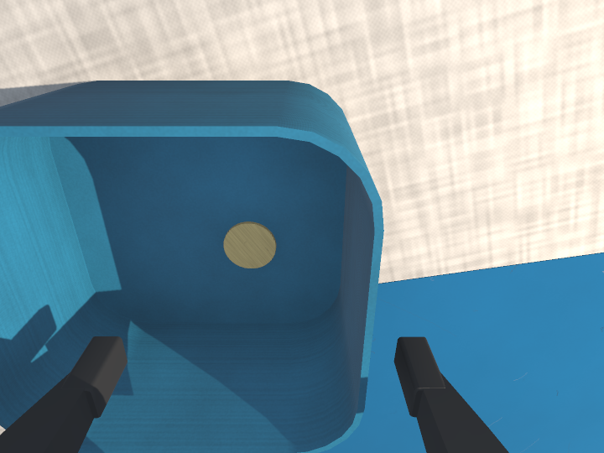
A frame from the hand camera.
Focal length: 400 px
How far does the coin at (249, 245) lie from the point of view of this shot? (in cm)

17cm.

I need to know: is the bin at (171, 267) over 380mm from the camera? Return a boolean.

False

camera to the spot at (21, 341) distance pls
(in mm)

134mm.

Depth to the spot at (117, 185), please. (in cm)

16cm.

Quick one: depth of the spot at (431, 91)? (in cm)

14cm.

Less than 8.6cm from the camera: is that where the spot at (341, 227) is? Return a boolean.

False

